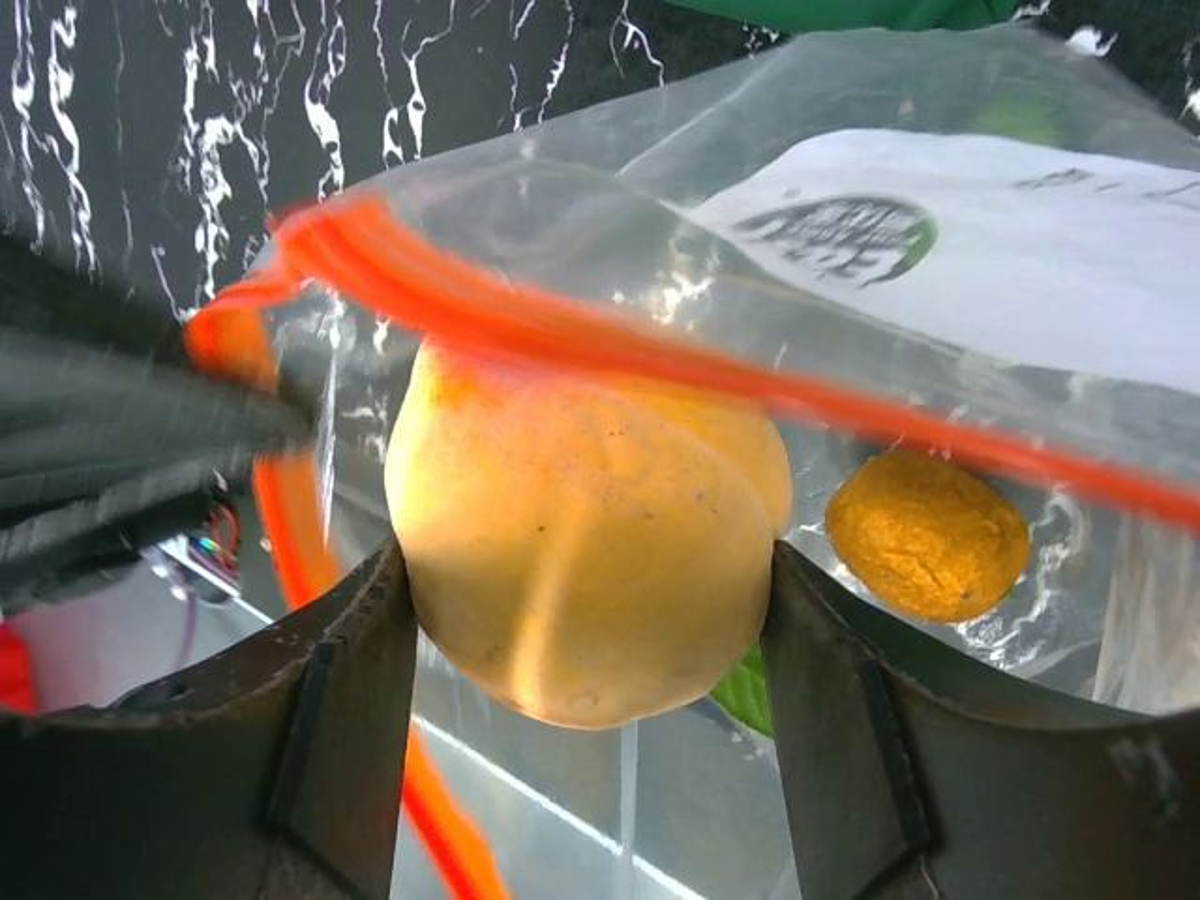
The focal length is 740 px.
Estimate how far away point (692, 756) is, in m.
0.40
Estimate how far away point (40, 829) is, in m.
0.05
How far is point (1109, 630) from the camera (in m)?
0.30
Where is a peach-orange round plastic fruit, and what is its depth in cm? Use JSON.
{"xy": [600, 450], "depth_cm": 11.4}
